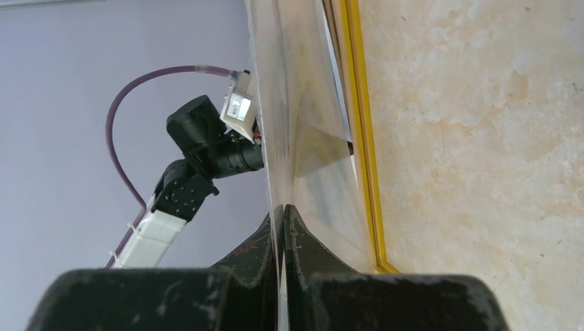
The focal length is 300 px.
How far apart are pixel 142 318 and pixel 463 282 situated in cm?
3.4

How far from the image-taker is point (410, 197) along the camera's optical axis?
33.8 centimetres

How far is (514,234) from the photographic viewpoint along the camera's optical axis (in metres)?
0.227

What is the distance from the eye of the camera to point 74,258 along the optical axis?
775 mm

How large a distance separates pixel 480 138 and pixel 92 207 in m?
0.874

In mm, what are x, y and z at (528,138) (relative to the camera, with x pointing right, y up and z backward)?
(159, 19, -198)

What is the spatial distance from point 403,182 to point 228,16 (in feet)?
2.375

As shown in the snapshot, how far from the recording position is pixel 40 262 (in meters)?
0.758

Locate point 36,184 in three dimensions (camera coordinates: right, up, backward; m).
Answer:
(-0.645, -0.042, -0.740)

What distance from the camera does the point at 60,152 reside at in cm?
74.7

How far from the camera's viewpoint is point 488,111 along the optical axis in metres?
0.220

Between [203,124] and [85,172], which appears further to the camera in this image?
[85,172]

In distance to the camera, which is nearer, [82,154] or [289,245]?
[289,245]

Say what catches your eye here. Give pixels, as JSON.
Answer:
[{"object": "clear sheet", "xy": [275, 103]}]

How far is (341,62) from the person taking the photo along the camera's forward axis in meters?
0.393

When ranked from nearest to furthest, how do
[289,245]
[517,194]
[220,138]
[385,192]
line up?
[289,245] → [517,194] → [385,192] → [220,138]

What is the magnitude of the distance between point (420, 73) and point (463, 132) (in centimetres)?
6.9

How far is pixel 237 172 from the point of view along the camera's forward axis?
1.411ft
